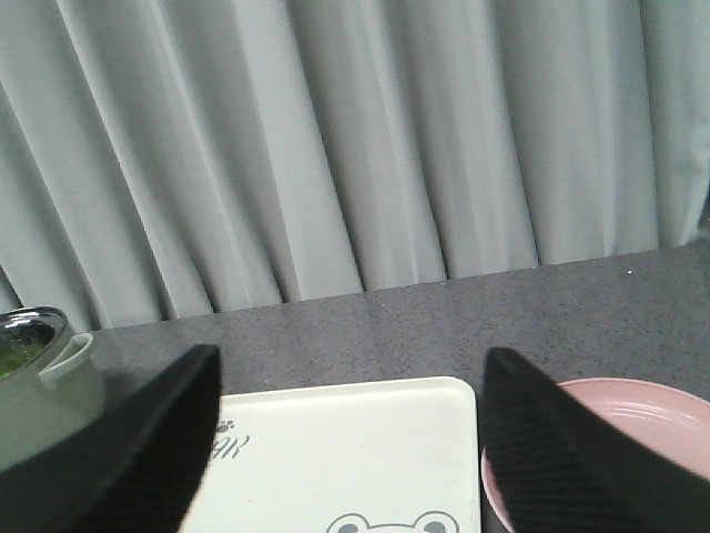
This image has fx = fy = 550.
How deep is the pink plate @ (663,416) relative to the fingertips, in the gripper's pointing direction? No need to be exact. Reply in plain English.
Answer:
The forward offset of the pink plate @ (663,416) from the gripper's fingertips along the gripper's pointing direction is 27 cm.
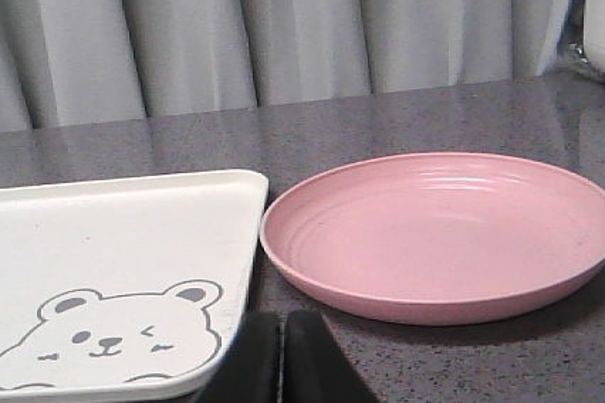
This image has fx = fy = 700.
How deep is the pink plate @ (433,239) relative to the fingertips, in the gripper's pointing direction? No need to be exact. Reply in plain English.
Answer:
The forward offset of the pink plate @ (433,239) from the gripper's fingertips along the gripper's pointing direction is 28 cm.
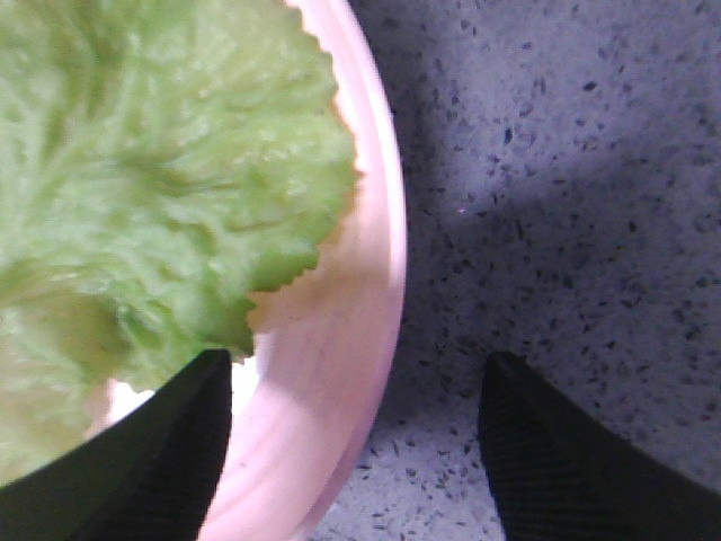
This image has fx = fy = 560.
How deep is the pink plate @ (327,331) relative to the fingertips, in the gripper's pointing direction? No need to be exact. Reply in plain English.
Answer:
The forward offset of the pink plate @ (327,331) from the gripper's fingertips along the gripper's pointing direction is 1 cm.
